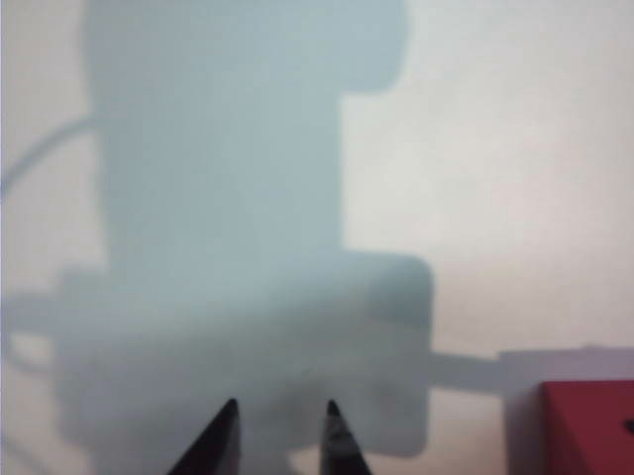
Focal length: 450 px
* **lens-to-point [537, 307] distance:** 11.9 centimetres.
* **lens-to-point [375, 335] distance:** 13.0 centimetres.
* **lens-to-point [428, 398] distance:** 13.1 centimetres.
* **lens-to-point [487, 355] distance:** 12.5 centimetres.
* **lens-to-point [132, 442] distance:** 15.7 centimetres.
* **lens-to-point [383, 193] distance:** 11.9 centimetres.
